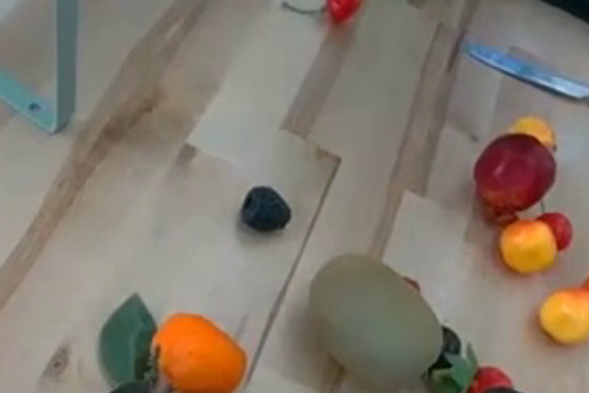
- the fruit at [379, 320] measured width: 7.2 cm
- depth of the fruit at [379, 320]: 31.9 cm
